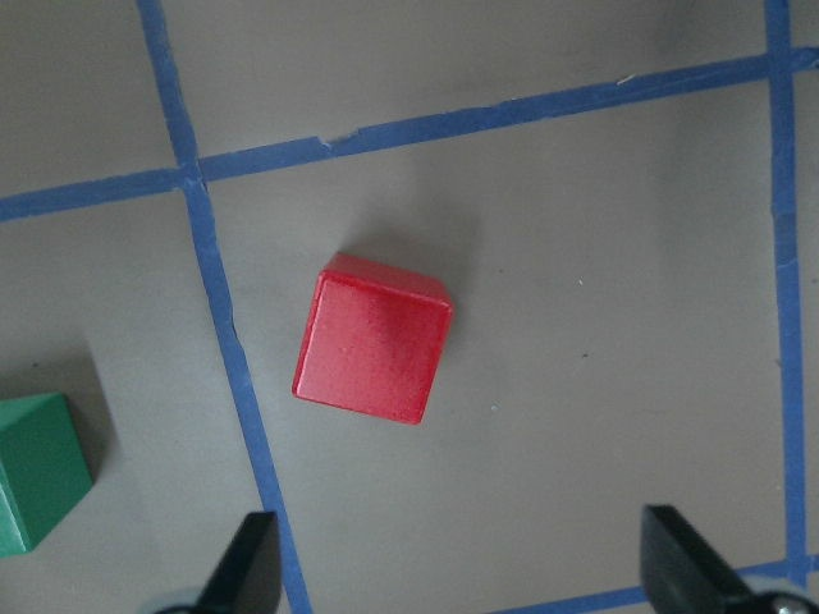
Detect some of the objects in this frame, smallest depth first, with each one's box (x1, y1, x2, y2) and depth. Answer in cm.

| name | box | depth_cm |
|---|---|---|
| red cube | [293, 253, 453, 423] | 20.9 |
| green block | [0, 394, 91, 558] | 23.9 |

